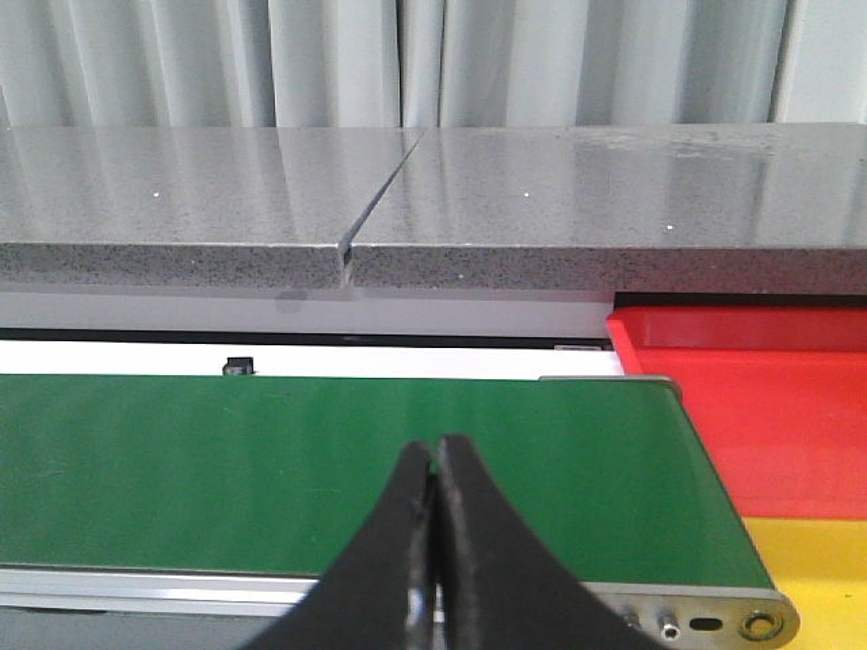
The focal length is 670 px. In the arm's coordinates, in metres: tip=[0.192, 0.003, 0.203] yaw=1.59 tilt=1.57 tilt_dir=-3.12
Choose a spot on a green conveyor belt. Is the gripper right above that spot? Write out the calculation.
Green conveyor belt: at (248, 474)
Going straight down, the gripper lands: below the image
Offset right in the image ≈ -0.091 m
Offset up in the image ≈ 0.166 m
Image right, in the arm's axes = (cos(yaw), sin(yaw)) = (cos(1.59), sin(1.59)) = (-0.019, 1.000)
Image up, in the arm's axes = (-sin(yaw), cos(yaw)) = (-1.000, -0.019)
Move = offset right · image right + offset up · image up = -0.091 · (-0.019, 1.000) + 0.166 · (-1.000, -0.019) = (-0.164, -0.094) m
Goal = tip + move = (0.192, 0.003) + (-0.164, -0.094) = (0.028, -0.091) m
Length of the move = √((-0.164)² + (-0.094)²) = 0.189 m
Lined up (within 0.02 m)? 0.189 ≥ 0.02, so no
